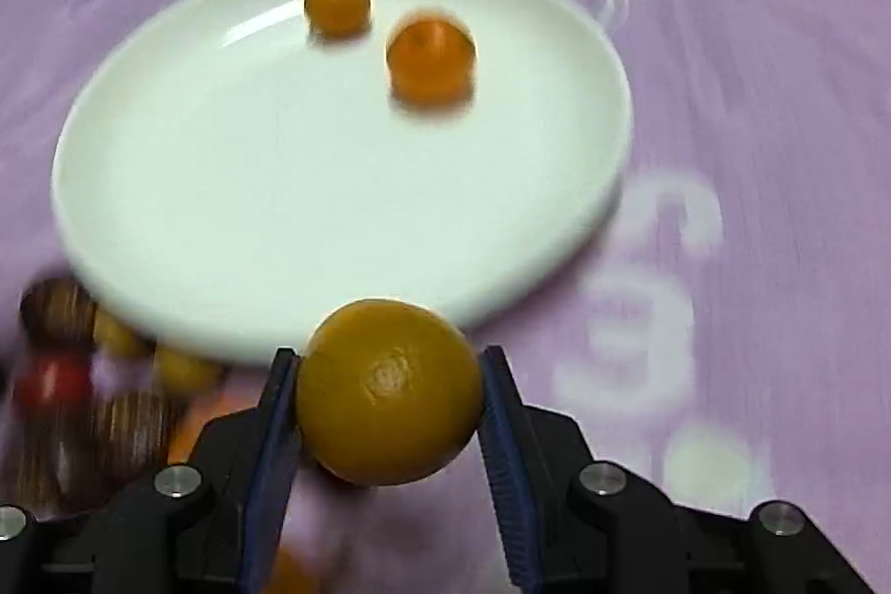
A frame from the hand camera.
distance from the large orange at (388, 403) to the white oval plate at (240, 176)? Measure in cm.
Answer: 18.8 cm
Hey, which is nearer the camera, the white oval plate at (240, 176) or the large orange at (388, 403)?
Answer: the large orange
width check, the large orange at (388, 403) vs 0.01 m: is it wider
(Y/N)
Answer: Y
